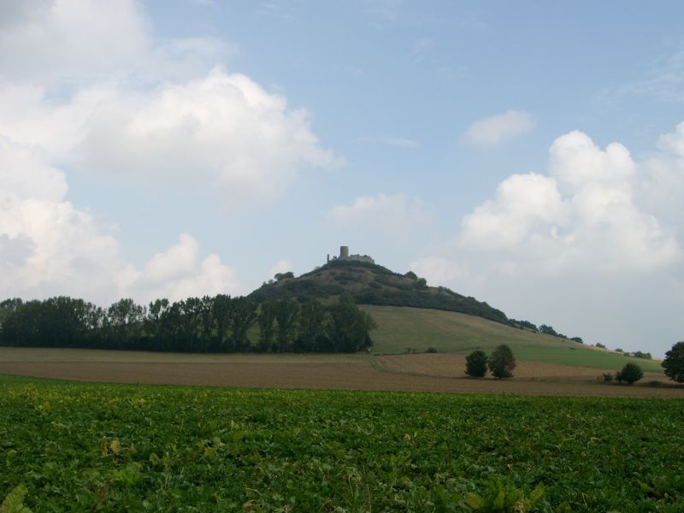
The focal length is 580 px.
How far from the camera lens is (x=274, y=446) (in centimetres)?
1440

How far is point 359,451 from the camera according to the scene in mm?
14469

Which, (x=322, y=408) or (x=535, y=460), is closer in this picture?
(x=535, y=460)

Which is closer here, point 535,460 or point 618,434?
point 535,460

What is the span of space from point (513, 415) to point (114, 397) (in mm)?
17585

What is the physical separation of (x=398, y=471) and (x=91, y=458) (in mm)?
6888

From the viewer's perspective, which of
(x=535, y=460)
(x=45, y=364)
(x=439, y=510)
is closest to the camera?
(x=439, y=510)

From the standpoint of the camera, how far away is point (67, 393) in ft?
92.5

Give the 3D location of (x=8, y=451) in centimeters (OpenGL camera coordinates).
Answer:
(-758, -443, -1312)

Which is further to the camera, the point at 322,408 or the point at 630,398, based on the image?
the point at 630,398

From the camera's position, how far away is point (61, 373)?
6538cm

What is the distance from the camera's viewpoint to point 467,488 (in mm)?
10594

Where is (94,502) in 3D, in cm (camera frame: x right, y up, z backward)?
(-398, -395, -930)

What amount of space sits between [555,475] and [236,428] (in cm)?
878

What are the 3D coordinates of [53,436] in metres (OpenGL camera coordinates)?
(-7.73, -4.82, -15.49)

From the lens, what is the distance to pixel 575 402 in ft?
98.8

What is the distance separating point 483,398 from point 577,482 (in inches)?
906

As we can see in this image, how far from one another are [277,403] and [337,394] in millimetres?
9132

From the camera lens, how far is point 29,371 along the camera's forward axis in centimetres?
6669

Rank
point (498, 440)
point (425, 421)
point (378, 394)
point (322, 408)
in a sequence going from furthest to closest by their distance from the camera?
1. point (378, 394)
2. point (322, 408)
3. point (425, 421)
4. point (498, 440)

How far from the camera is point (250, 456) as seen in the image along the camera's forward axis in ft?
44.0

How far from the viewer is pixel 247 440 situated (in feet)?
49.5

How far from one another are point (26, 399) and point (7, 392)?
520 centimetres
